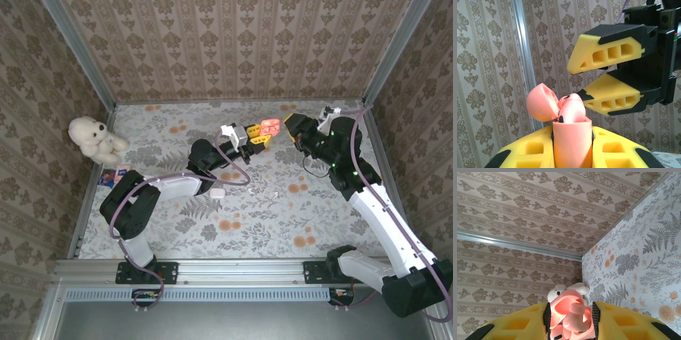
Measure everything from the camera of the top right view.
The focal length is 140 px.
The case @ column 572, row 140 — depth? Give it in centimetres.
approx. 6.3 centimetres
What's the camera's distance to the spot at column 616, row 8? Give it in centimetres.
approx. 54.1 centimetres
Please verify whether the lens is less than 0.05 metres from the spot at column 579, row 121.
no
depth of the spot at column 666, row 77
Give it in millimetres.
approx. 127 millimetres
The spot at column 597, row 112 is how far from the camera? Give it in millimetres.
approx. 642 millimetres
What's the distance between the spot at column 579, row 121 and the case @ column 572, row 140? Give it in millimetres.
approx. 13 millimetres
